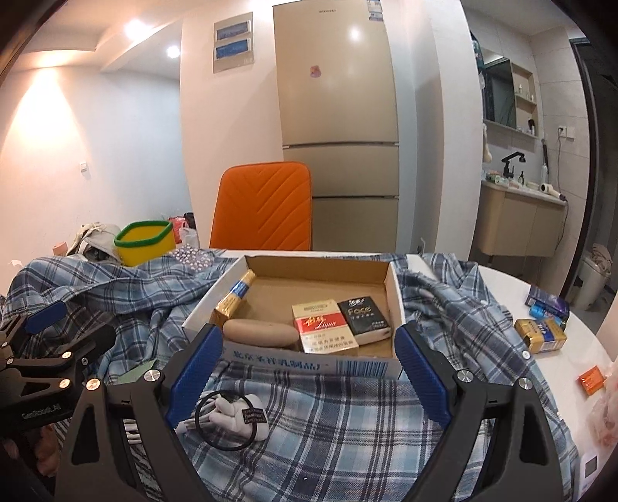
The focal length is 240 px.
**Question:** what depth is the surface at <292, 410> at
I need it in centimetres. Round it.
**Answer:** The camera is 18 cm from the surface at <292, 410>.

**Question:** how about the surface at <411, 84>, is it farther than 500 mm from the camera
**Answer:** Yes

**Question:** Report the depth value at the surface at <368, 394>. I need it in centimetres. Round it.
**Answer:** Close to 19 cm.

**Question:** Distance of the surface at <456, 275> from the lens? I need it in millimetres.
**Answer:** 349 mm or so.

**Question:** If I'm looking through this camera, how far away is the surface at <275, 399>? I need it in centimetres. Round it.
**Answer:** Its depth is about 19 cm.

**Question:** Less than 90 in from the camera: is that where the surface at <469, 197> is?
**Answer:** Yes

